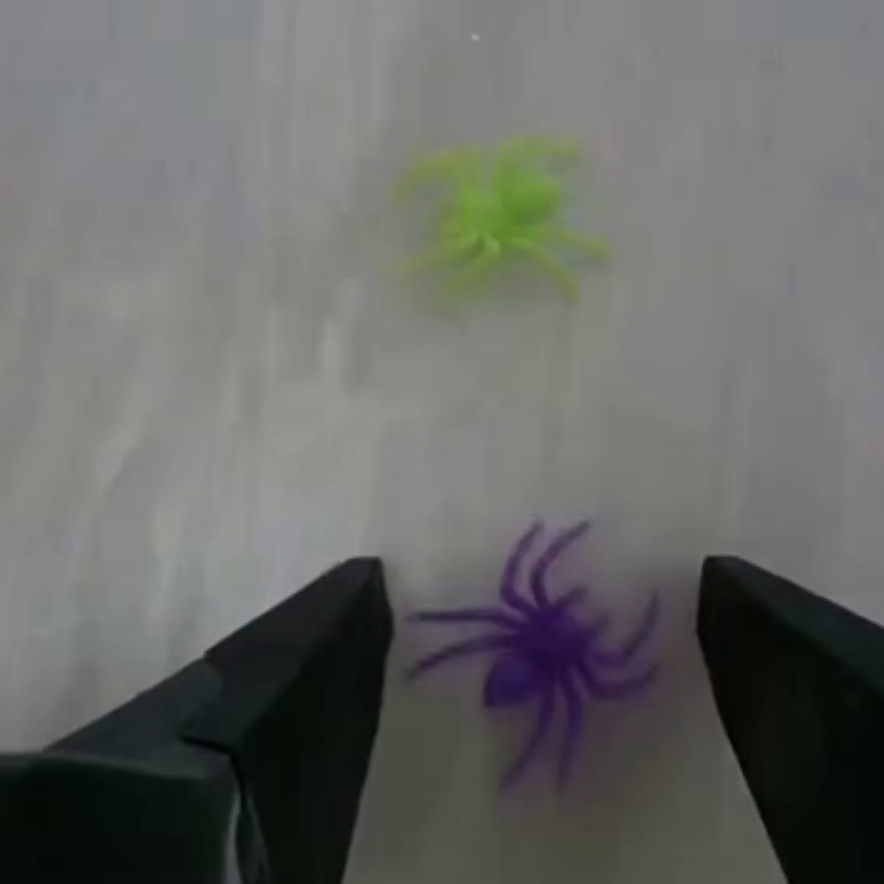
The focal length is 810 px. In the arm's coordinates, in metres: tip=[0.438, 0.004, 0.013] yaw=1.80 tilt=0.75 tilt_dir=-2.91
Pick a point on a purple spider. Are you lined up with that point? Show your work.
Purple spider: at (537, 649)
Going straight down, the gripper lands at: (541, 593)
Offset right in the image ~ -0.001 m
Offset up in the image ~ -0.008 m
Image right, in the arm's axes = (cos(yaw), sin(yaw)) = (cos(1.80), sin(1.80)) = (-0.227, 0.974)
Image up, in the arm's axes = (-sin(yaw), cos(yaw)) = (-0.974, -0.227)
Move = offset right * image right + offset up * image up = -0.001 * (-0.227, 0.974) + (-0.008) * (-0.974, -0.227) = (0.008, 0.001) m
Target = tip + move = (0.438, 0.004) + (0.008, 0.001) = (0.446, 0.005) m
Length of the move = sqrt(0.008**2 + 0.001**2) = 0.008 m
Lined up (within 0.02 m)? 0.008 < 0.02, so yes
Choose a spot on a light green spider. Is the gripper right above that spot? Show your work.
Light green spider: at (497, 214)
Going straight down, the gripper lands at: (541, 593)
Offset right in the image ~ -0.006 m
Offset up in the image ~ 0.058 m
Image right, in the arm's axes = (cos(yaw), sin(yaw)) = (cos(1.80), sin(1.80)) = (-0.227, 0.974)
Image up, in the arm's axes = (-sin(yaw), cos(yaw)) = (-0.974, -0.227)
Move = offset right * image right + offset up * image up = -0.006 * (-0.227, 0.974) + 0.058 * (-0.974, -0.227) = (-0.055, -0.019) m
Target = tip + move = (0.438, 0.004) + (-0.055, -0.019) = (0.383, -0.015) m
Length of the move = sqrt((-0.055)**2 + (-0.019)**2) = 0.058 m
Lined up (within 0.02 m)? 0.058 >= 0.02, so no
